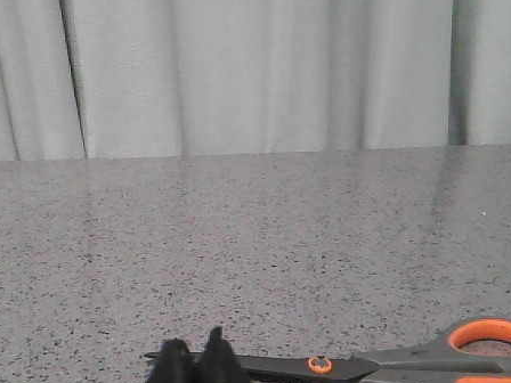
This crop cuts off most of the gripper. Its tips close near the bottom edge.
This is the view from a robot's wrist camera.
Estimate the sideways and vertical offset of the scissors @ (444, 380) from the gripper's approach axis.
It's 10.6 cm to the right and 7.4 cm down.

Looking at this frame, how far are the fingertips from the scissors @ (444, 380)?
Estimated at 16.3 cm.

